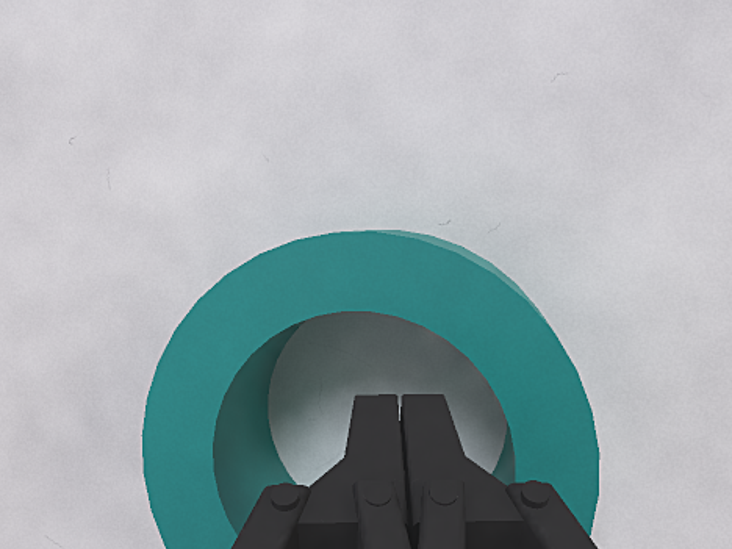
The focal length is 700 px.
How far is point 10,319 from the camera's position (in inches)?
9.44

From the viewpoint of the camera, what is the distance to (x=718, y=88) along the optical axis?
199 mm

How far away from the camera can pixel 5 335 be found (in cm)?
24.0

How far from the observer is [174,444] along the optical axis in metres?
0.18

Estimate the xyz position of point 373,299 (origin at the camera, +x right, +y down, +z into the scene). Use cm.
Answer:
(0.2, 0.6, 17.1)

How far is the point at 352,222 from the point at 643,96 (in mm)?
92

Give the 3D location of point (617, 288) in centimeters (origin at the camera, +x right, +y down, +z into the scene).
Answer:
(7.4, 0.4, 20.8)

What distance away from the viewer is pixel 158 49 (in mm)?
225

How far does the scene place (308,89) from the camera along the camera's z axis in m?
0.22

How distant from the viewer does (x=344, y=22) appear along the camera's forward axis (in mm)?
215

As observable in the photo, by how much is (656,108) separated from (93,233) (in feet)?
0.59

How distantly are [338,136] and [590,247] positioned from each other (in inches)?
3.26

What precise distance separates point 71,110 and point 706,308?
0.21 metres

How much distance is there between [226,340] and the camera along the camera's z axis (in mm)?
177

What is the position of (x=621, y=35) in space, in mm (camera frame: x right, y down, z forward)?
(73, -69, 202)

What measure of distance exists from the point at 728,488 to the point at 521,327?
9.5 cm

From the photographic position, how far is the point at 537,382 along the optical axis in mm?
166
